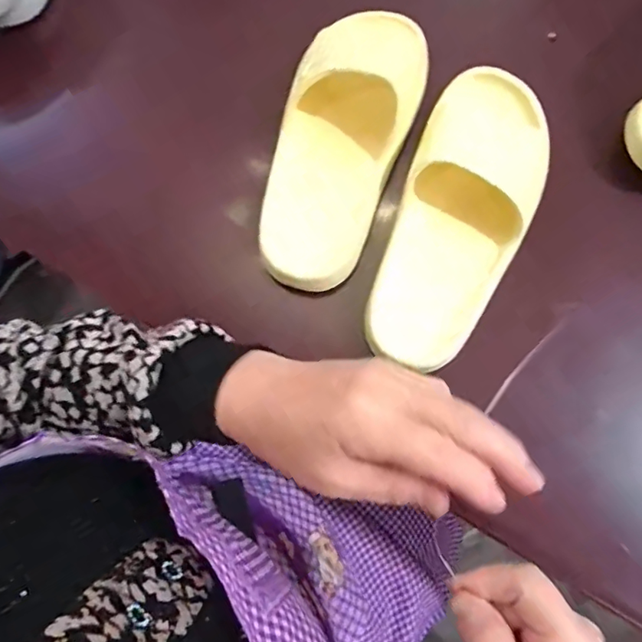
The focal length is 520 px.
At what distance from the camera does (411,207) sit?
40.3 centimetres

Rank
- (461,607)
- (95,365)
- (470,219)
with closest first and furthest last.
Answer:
(461,607)
(95,365)
(470,219)

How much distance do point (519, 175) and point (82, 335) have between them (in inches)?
13.57

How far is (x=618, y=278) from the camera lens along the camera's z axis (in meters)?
0.41

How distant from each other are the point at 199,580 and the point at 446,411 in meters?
0.16

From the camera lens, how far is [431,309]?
1.302 feet

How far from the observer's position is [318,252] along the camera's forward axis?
41.1 centimetres

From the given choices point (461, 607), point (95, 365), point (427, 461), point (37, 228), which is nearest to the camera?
point (427, 461)

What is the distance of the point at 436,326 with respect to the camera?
394 mm

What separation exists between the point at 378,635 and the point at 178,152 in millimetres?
774

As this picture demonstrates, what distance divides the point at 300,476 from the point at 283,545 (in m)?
0.24

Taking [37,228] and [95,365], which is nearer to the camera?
[95,365]

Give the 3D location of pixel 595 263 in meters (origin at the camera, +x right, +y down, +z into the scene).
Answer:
(0.227, -0.048, 0.413)

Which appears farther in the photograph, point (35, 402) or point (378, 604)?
point (378, 604)

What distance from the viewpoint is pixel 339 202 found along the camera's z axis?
41.4cm

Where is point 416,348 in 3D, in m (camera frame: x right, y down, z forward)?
(0.073, 0.020, 0.389)

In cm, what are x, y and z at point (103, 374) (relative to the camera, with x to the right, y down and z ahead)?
(-12.3, 3.0, 30.5)

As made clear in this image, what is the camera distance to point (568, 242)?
41.5 cm

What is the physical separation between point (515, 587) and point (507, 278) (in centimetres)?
23.9

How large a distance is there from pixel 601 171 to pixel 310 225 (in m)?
0.25

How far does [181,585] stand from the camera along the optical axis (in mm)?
263

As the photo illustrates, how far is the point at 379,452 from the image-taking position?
8.93 inches

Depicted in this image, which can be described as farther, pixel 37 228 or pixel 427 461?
pixel 37 228
